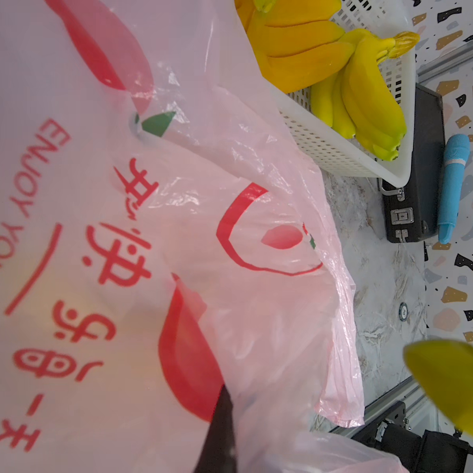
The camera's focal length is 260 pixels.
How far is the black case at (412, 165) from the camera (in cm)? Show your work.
Actual size ≈ 30.1 cm
Endpoints: (405, 241), (421, 85)
Apparent size = √((421 - 405)² + (241 - 85)²) = 157 px
Distance from the camera = focal length × actual size / apparent size = 260 × 30.1 / 157 = 49.8 cm
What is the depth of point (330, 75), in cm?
38.9
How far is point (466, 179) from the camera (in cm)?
65.9
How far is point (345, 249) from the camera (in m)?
0.47
